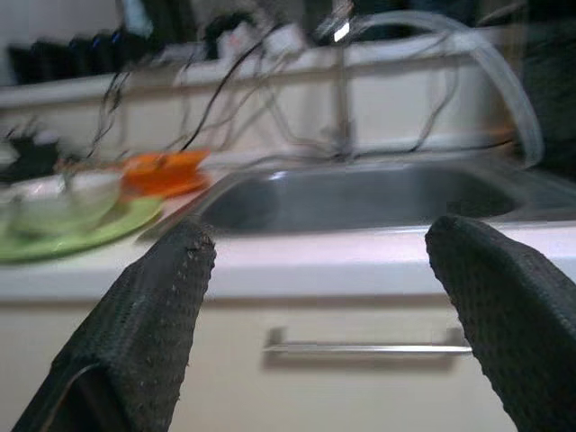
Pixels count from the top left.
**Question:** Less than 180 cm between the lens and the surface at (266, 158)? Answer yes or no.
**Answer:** yes

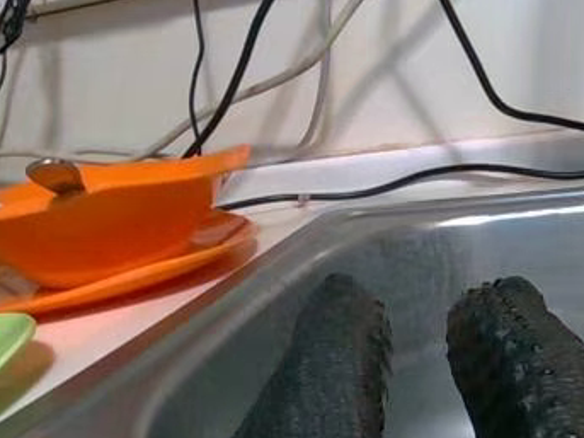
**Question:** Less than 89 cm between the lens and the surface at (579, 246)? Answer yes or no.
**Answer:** yes

